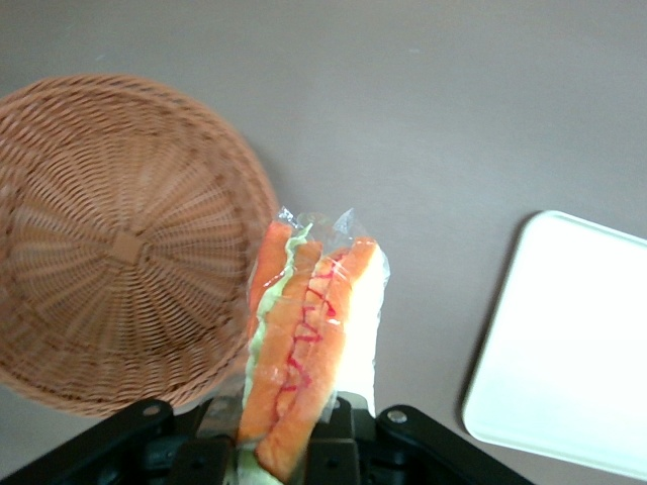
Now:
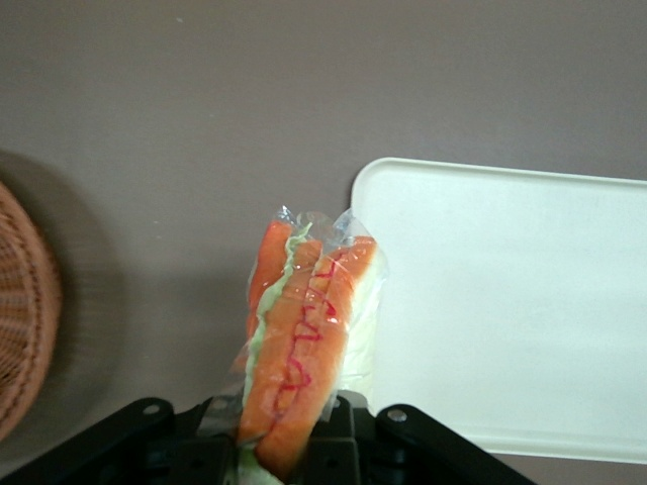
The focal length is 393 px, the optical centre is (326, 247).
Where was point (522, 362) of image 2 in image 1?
[615, 396]
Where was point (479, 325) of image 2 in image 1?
[590, 361]
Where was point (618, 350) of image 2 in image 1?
out of view
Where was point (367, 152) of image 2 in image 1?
[540, 201]
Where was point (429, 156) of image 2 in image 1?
[586, 215]
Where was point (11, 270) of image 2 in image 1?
[225, 241]
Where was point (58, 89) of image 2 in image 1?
[294, 84]
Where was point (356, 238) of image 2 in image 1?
moved
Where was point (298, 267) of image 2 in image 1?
moved
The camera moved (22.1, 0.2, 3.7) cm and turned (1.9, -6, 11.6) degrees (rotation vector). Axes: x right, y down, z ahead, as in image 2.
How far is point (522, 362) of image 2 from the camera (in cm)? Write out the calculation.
Same point in image 1: (615, 396)
Lens distortion: small
With the camera's turn undone = (615, 396) rotated by (-1.9, 6, -11.6) degrees = (717, 353)
Parallax in x = 717 - 522 = 195 px
Pixels from centre = 717 - 326 = 391 px
Depth = (focal length * move right - pixels from centre * move ahead) / parallax = (393 * 22.1 - 391 * 3.7) / 195 = (8685.3 - 1446.7) / 195 = 7238.6 / 195 = 37.1 cm
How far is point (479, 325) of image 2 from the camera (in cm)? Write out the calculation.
Same point in image 1: (590, 361)
Lens distortion: small
With the camera's turn undone = (590, 361) rotated by (-1.9, 6, -11.6) degrees = (678, 320)
Parallax in x = 678 - 479 = 199 px
Pixels from centre = 678 - 326 = 352 px
Depth = (focal length * move right - pixels from centre * move ahead) / parallax = (393 * 22.1 - 352 * 3.7) / 199 = (8685.3 - 1302.4) / 199 = 7382.9 / 199 = 37.1 cm
